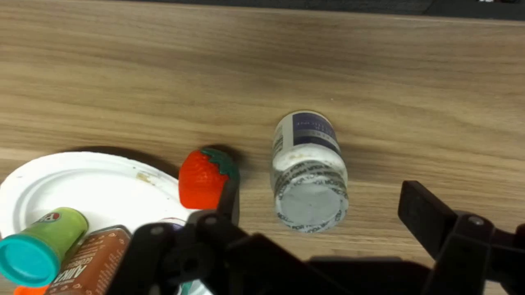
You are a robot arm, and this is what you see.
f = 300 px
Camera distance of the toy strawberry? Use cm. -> 21.3 centimetres
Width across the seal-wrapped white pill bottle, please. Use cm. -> 4.4 centimetres
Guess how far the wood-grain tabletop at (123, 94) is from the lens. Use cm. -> 22.8 centimetres
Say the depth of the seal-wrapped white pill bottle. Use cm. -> 16.0 centimetres
